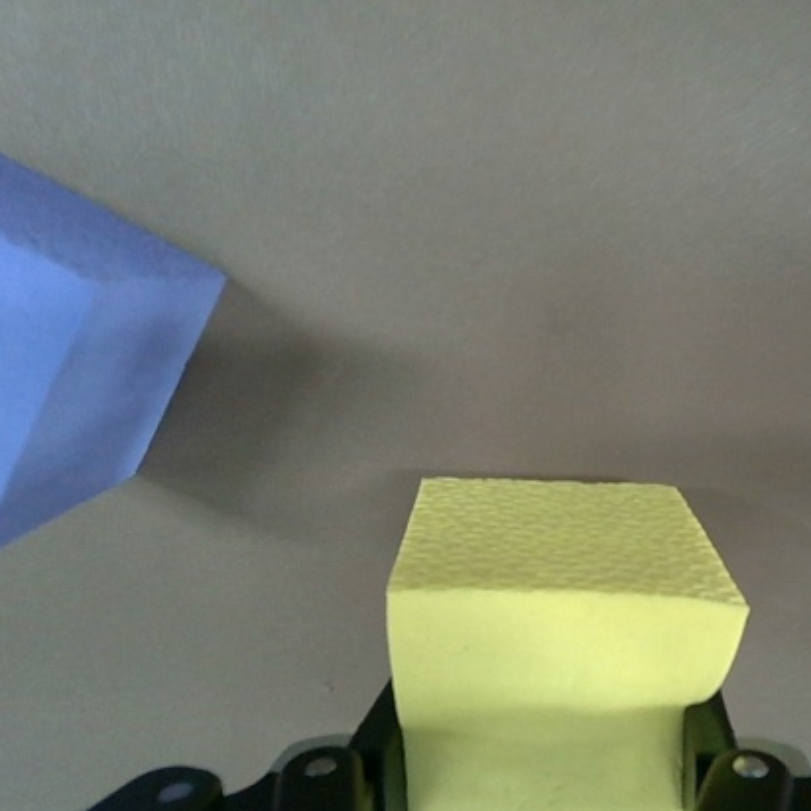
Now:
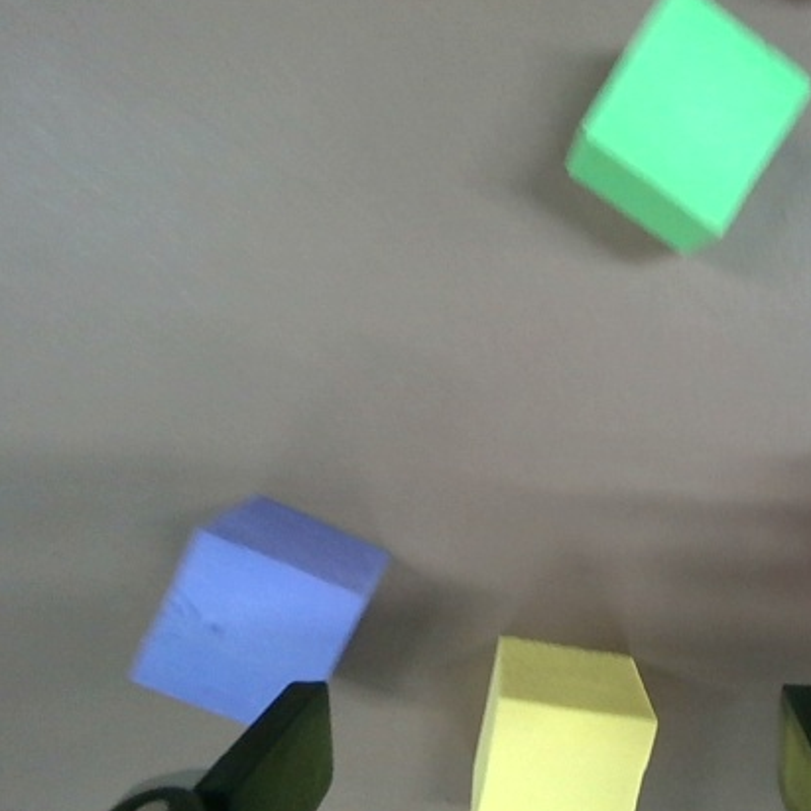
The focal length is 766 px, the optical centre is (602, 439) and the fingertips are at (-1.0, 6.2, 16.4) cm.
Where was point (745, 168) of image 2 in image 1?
out of view
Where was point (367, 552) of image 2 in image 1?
[175, 258]
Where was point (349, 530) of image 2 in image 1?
[156, 228]
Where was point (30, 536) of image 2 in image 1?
out of view
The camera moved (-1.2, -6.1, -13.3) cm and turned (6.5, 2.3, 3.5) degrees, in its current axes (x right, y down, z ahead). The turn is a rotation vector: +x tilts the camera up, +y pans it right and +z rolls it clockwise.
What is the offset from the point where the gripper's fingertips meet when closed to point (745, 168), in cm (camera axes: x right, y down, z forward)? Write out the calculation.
Same point in image 1: out of view, so can't triangulate
Depth ≈ 26.2 cm
Right of the camera = (x − centre x) × depth ÷ focal length = (745 − 602) × 26.2 ÷ 766 = 4.9 cm
Down from the camera = (y − centre y) × depth ÷ focal length = (168 − 439) × 26.2 ÷ 766 = -9.3 cm
From the fingertips = (right, down, depth) − fingertips = (4.9, -9.3, 26.2) − (-1.0, 6.2, 16.4) = (5.9, -15.5, 9.8) cm
Would the fingertips close on that exact spot? no
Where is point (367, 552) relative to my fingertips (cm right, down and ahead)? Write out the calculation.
Same point in image 1: (175, 258)
Lens distortion: small
Without the rotation = (175, 258) rotated by (-6.5, -2.3, -3.5) degrees = (134, 372)
Parallax in x = 134 − 367 = -233 px
Pixels from centre = 134 − 602 = -468 px
Depth = (focal length × move right − pixels from centre × move ahead) ÷ parallax = (766 × (-1.2) − (-468) × (-13.3)) ÷ (-233) = (-919.2 − 6224.4) ÷ (-233) = -7143.6 ÷ (-233) = 30.7 cm
Right of the camera = (x − centre x) × depth ÷ focal length = (367 − 602) × 30.7 ÷ 766 = -9.4 cm
Down from the camera = (y − centre y) × depth ÷ focal length = (552 − 439) × 30.7 ÷ 766 = 4.5 cm
From the fingertips = (right, down, depth) − fingertips = (-9.4, 4.5, 30.7) − (-1.0, 6.2, 16.4) = (-8.4, -1.7, 14.3) cm
Would the fingertips close on that exact spot? no
